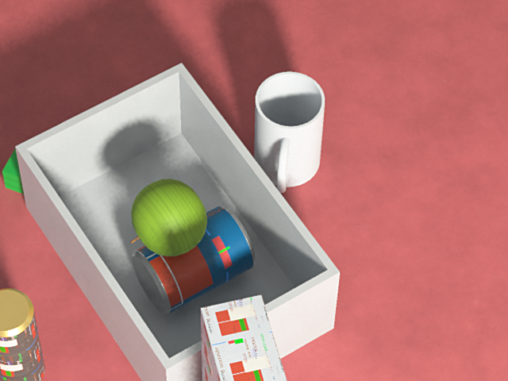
[INFO] the can located at column 196, row 265 distance from viewpoint: 1.8 metres
[INFO] shallower of the spot at pixel column 251, row 379 and the spot at pixel column 111, row 231: The spot at pixel column 251, row 379
[INFO] sensor-to-mug located at column 289, row 144 distance: 1.8 metres
[INFO] camera depth of the spot at pixel column 20, row 26: 2.0 metres
[INFO] camera depth of the spot at pixel column 260, row 151: 1.9 metres
